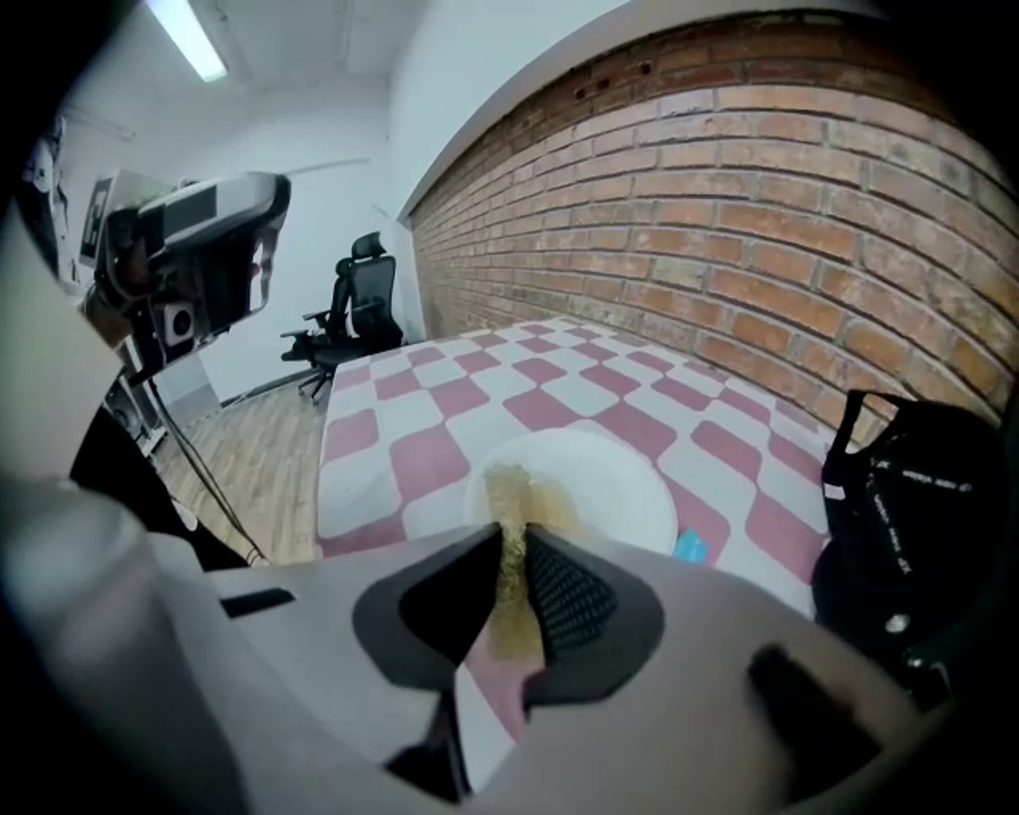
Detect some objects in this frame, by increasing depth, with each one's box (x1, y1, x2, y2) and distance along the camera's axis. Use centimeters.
blue plastic object: [673, 528, 709, 563]; 13.2 cm
white plate: [463, 428, 678, 556]; 18.3 cm
black office chair: [282, 232, 403, 401]; 151.2 cm

